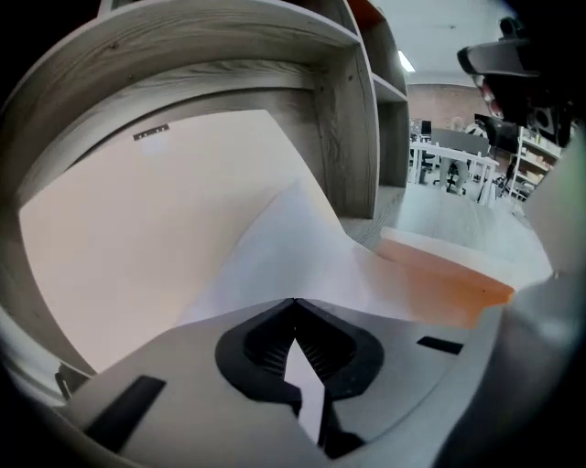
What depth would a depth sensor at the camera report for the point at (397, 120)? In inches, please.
12 inches

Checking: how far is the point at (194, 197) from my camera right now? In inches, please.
4 inches

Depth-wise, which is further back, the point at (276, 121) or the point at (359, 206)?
the point at (359, 206)

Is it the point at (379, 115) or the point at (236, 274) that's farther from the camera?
the point at (379, 115)

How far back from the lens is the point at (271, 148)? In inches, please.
7 inches

